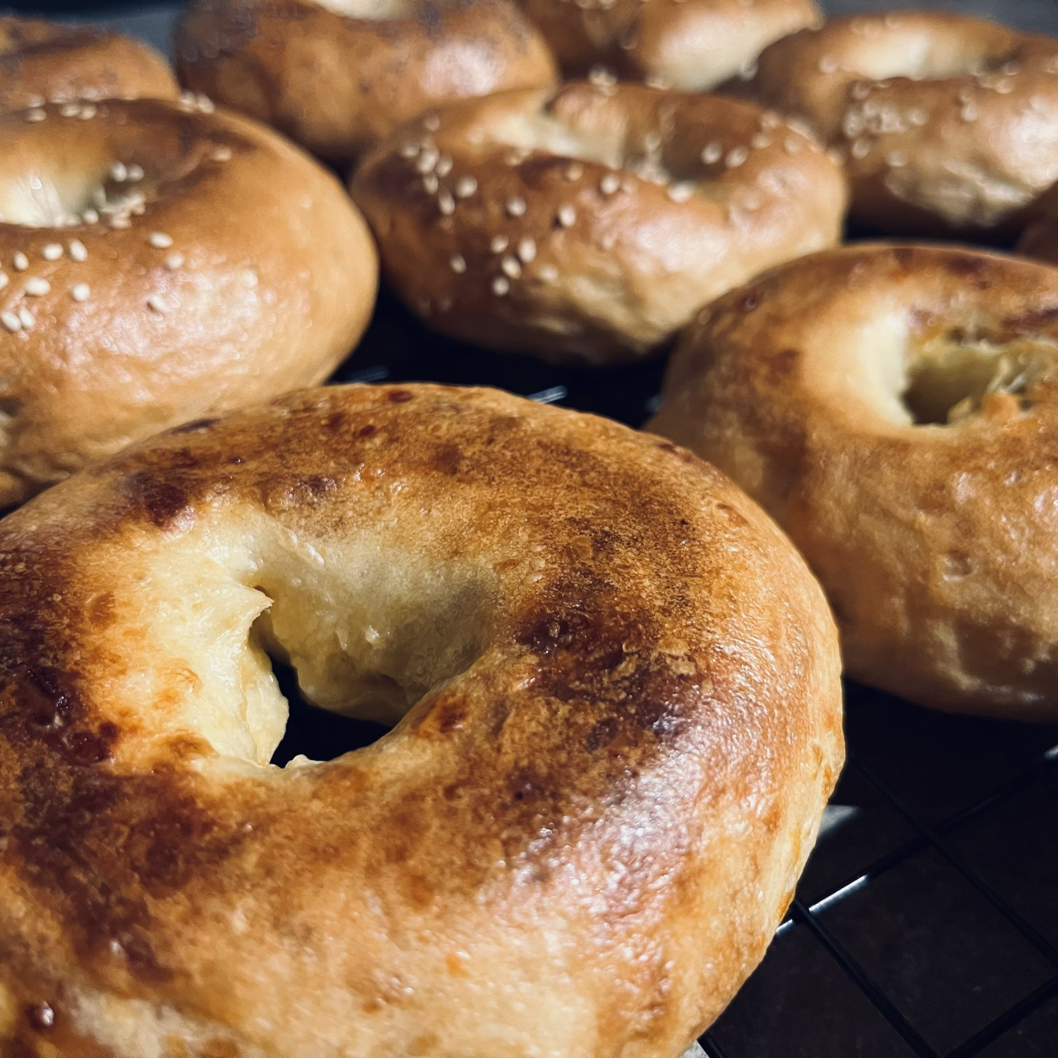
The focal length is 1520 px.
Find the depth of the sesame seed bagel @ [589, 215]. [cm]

31.2 centimetres

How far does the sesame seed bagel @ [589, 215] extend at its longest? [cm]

10.0 centimetres

